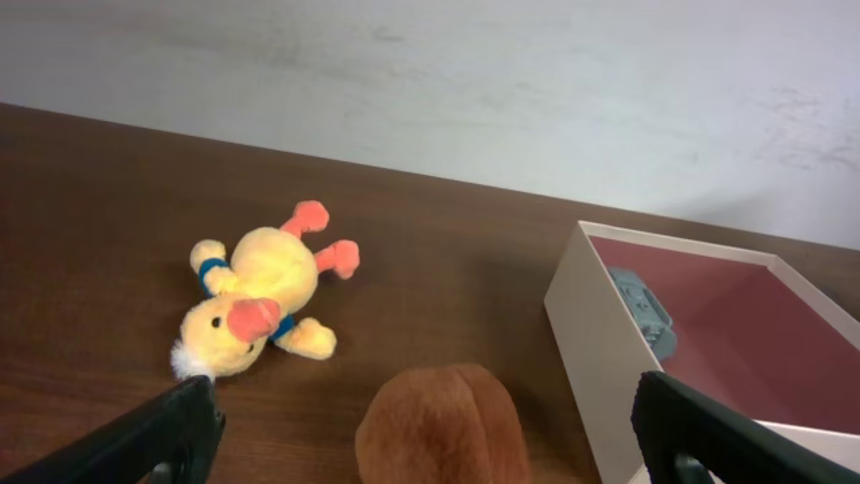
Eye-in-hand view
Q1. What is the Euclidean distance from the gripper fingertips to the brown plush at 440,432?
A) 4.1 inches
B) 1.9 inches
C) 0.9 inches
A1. A) 4.1 inches

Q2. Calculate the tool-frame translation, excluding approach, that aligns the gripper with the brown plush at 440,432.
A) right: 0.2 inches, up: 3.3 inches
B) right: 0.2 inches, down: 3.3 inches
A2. B) right: 0.2 inches, down: 3.3 inches

